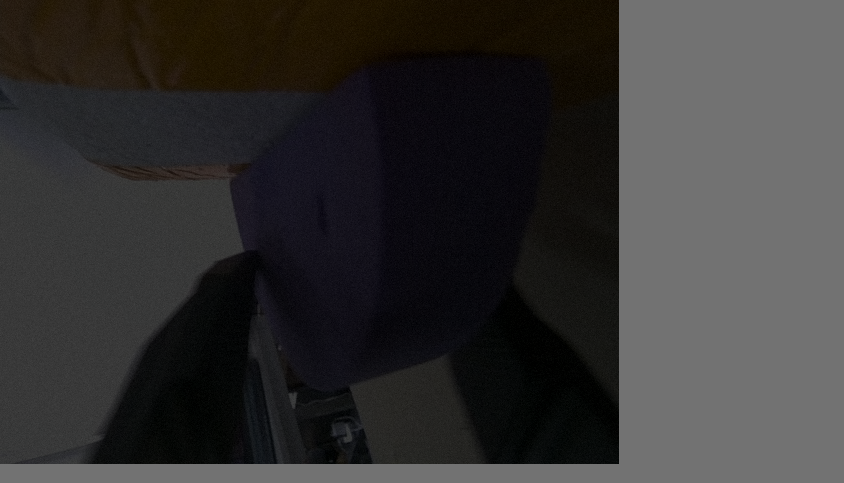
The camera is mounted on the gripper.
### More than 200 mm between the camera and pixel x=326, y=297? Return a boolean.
false

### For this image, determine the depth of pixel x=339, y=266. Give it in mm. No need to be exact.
roughly 64 mm

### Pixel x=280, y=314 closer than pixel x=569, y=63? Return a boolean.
false

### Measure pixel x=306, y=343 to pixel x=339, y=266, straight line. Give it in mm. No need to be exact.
roughly 30 mm

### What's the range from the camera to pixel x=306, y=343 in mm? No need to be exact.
roughly 86 mm

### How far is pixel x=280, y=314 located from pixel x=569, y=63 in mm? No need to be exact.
roughly 79 mm

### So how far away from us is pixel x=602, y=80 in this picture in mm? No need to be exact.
roughly 66 mm

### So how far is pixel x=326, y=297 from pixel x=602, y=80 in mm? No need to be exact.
roughly 62 mm

